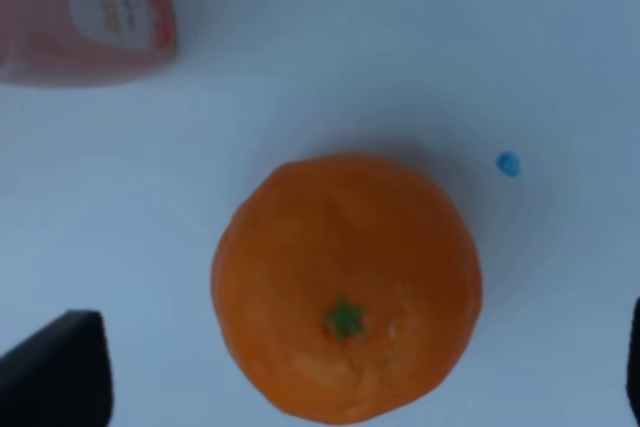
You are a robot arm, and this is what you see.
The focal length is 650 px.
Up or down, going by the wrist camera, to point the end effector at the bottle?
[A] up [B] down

[A] up

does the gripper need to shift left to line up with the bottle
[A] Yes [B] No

[A] Yes

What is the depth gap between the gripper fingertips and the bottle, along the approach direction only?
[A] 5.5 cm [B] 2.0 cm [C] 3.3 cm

[A] 5.5 cm

